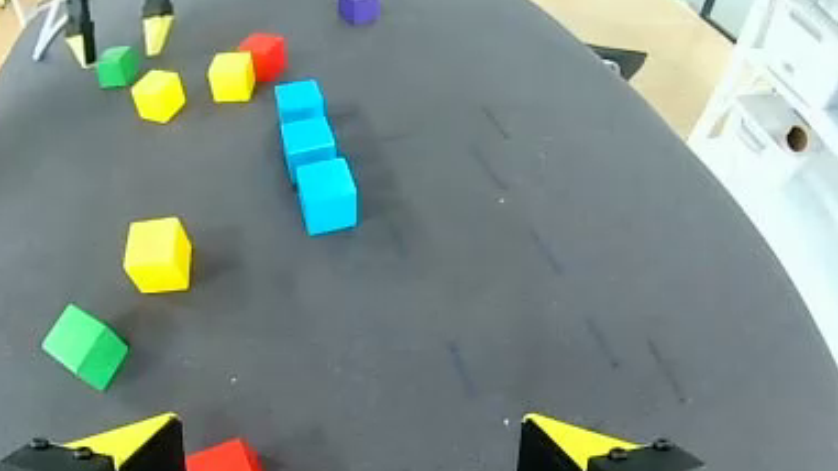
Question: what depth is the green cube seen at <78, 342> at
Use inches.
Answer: 7.8 in.

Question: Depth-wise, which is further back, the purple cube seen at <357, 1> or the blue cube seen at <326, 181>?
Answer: The purple cube.

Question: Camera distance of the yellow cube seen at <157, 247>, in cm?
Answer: 23.3 cm.

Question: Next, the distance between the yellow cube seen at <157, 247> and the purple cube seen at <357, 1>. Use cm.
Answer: 32.4 cm.

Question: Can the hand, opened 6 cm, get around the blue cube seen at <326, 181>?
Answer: Yes.

